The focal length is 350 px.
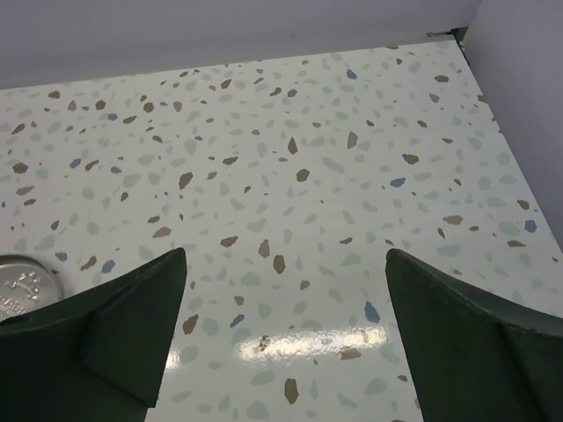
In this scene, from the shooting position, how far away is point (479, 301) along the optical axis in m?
0.087

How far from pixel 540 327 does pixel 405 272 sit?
61mm

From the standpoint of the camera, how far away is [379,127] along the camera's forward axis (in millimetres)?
437

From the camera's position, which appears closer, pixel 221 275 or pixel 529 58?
pixel 221 275

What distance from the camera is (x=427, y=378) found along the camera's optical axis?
106mm

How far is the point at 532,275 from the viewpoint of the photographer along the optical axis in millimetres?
343

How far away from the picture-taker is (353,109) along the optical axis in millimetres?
453

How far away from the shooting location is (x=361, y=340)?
323 mm

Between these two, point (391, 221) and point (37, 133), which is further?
point (37, 133)

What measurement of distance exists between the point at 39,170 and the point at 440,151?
1.634 ft

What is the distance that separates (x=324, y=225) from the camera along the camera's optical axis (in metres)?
0.379

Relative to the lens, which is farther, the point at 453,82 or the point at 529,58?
the point at 453,82

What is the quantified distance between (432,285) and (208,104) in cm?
43.2

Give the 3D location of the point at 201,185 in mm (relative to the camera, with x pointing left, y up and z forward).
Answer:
(103, 36, 409)

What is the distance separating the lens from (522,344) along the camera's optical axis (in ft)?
0.206

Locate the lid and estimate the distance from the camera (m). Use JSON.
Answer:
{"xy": [22, 287], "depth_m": 0.357}

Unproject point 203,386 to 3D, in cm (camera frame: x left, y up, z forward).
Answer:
(7.7, -15.4, 31.0)

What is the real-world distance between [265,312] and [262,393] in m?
0.071
